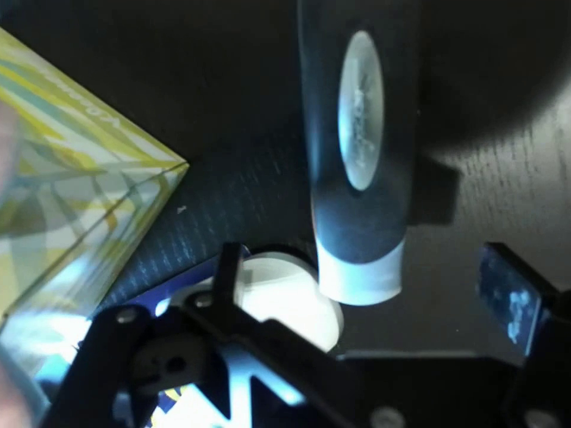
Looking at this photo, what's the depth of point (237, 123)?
~21.0 centimeters

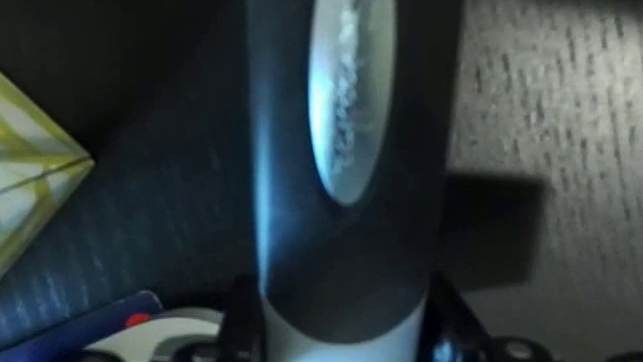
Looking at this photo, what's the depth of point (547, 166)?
~19.6 centimeters

